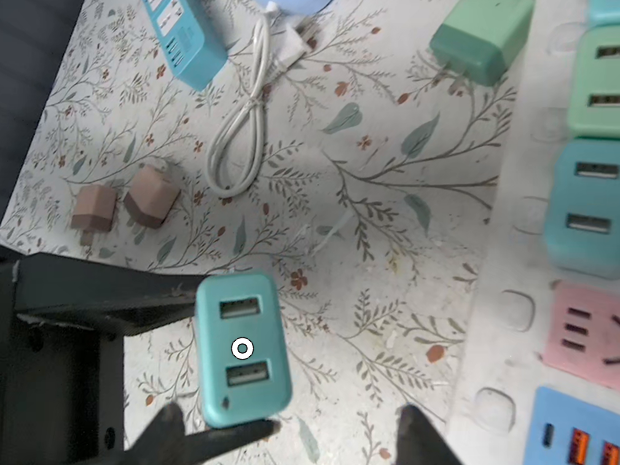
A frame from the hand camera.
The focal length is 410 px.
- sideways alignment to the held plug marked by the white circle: 0.013 m to the left
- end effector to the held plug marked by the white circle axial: 0.028 m
